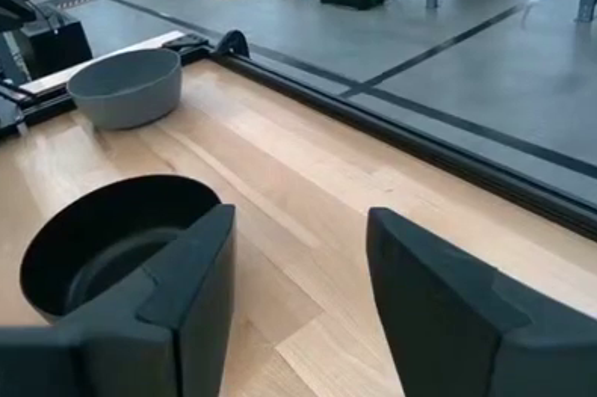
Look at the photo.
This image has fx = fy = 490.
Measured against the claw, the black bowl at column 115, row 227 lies left.
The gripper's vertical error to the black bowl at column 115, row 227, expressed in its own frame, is 164 millimetres down.
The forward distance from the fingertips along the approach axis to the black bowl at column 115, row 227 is 293 millimetres.
